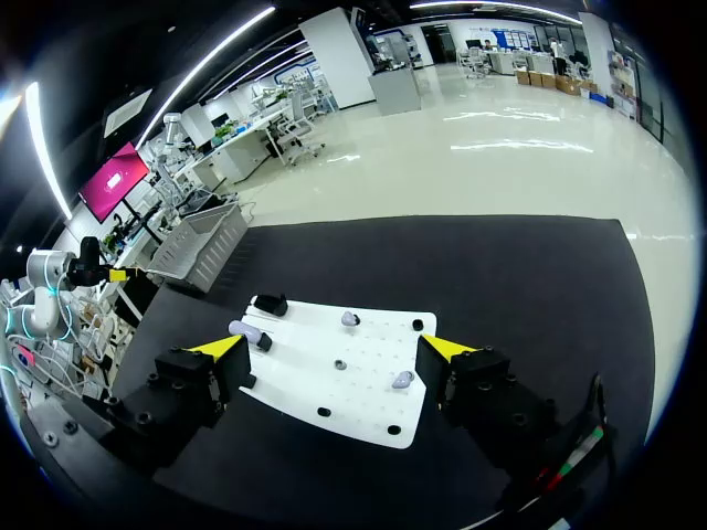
Is it the case that the spot at column 363, row 154 lies farther from the camera than the spot at column 387, row 403? Reply YES or NO.
YES
Distance of the spot at column 148, row 197 relative to the spot at column 387, row 403? Tell me briefly.
I'd say 5.3m.
How far away from the viewer does the spot at column 347, row 149 sit? Tell me briefly.
It's about 2.8m away.
